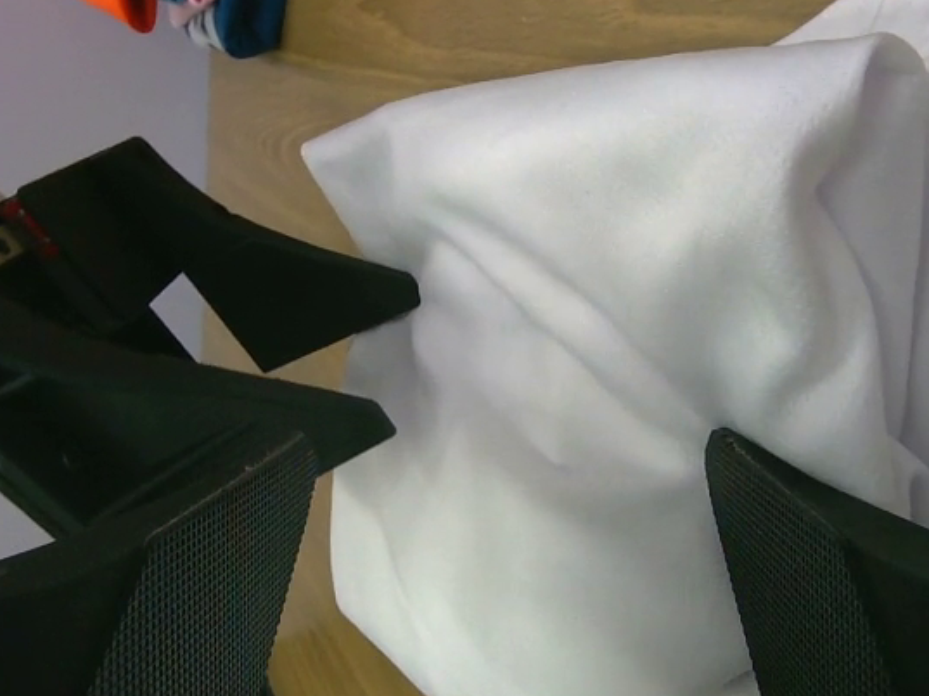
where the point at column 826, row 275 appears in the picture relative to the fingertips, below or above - above
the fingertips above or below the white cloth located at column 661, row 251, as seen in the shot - below
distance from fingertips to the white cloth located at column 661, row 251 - 2.1 inches
